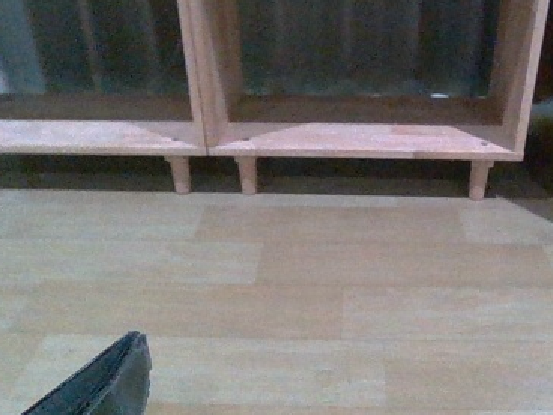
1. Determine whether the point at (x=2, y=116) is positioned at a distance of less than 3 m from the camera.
yes
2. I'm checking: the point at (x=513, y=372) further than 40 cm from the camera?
yes
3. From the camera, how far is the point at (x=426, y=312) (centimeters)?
89 cm
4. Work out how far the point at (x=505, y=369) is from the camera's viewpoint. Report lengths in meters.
0.78 m
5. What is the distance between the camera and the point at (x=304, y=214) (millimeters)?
1147 mm
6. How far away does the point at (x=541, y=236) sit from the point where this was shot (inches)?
41 in
